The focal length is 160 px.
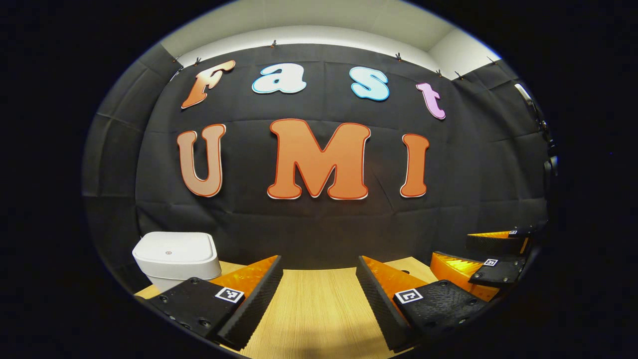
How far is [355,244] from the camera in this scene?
1.930 ft

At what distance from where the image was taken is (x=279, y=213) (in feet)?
1.837

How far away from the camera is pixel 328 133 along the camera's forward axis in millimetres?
541

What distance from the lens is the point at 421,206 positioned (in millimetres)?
588

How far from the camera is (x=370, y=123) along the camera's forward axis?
1.801 ft

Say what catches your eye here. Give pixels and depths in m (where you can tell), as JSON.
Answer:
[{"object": "off-white ceiling", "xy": [319, 12]}, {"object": "light wood-grain tabletop", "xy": [314, 309]}, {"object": "black cloth wall", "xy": [319, 224], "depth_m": 0.572}]

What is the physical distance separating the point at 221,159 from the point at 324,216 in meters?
0.463

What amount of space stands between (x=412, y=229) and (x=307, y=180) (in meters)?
0.527

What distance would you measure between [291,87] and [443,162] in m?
0.769

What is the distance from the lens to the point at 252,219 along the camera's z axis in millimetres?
556

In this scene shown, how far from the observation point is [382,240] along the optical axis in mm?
594

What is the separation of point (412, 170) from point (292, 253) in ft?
2.012

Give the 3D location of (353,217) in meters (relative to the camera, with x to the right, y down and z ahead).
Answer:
(0.135, 0.149, 0.578)

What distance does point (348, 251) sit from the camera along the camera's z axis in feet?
1.933

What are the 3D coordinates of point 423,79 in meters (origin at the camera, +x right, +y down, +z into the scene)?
(0.572, -0.638, 0.539)
